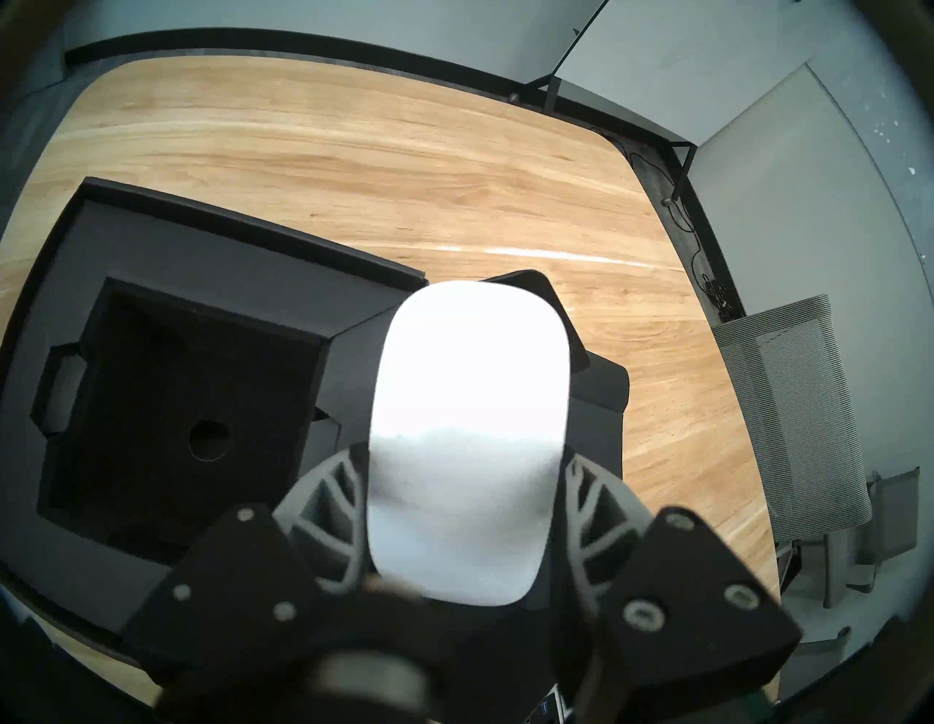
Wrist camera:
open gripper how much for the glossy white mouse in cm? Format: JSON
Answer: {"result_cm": 5.6}
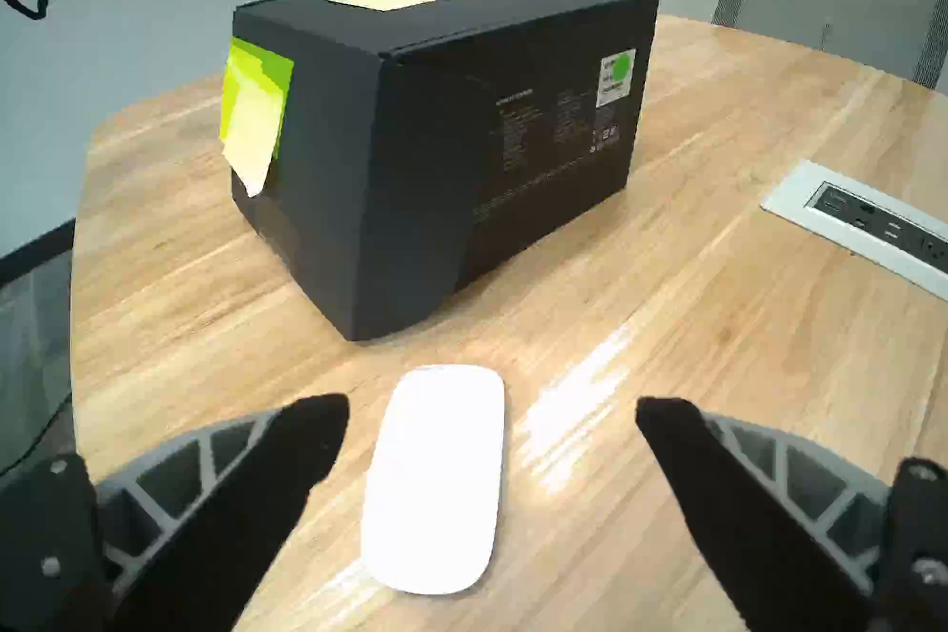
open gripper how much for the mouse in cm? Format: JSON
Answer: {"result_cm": 6.0}
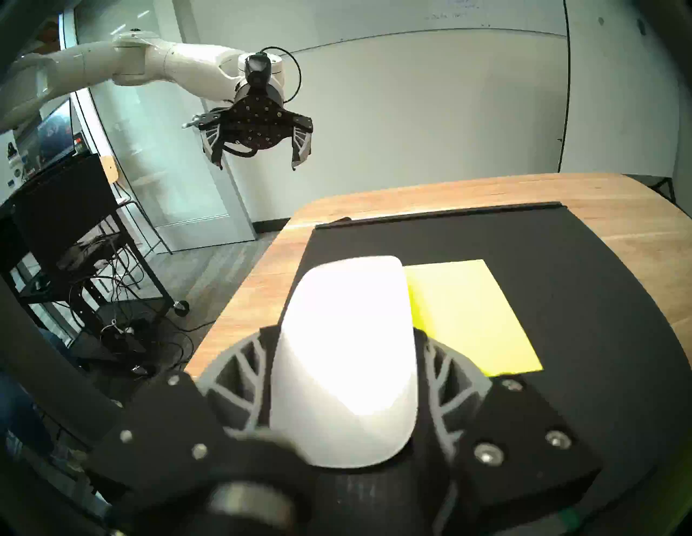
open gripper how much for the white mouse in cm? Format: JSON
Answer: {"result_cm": 5.2}
